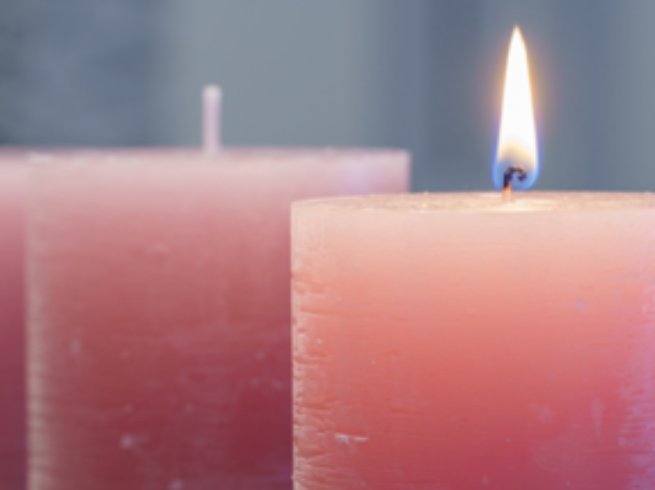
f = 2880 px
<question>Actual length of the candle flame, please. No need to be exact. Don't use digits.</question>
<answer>Three centimetres.</answer>
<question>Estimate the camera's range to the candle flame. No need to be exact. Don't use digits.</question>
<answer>Forty-eight centimetres.</answer>
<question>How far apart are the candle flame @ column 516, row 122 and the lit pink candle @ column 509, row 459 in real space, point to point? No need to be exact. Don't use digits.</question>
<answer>Six centimetres.</answer>
